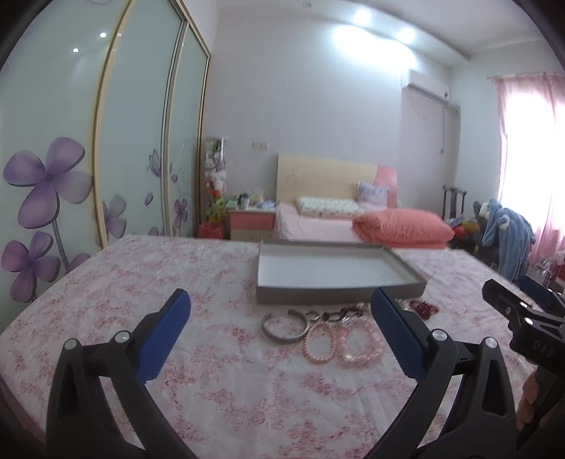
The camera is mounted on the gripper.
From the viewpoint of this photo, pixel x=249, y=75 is 200.8 cm away.
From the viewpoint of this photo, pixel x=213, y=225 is 215.3 cm away.
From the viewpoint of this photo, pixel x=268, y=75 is 202.6 cm away.
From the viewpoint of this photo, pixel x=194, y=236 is 226.0 cm away.
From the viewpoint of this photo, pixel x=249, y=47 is 188.4 cm away.
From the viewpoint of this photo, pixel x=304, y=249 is 52.7 cm away.
